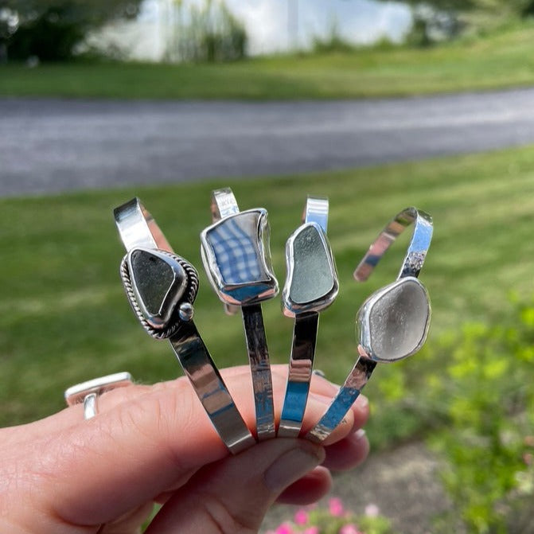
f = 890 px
point-to-point distance the silver bezel setting seen at (235, 289)–point (146, 456) = 6.0 centimetres
point-to-point distance point (255, 314)–point (84, 399) = 9.4 centimetres
depth reading for point (142, 444) = 26.2 centimetres
more remote of point (255, 314) and point (84, 399) = Point (84, 399)
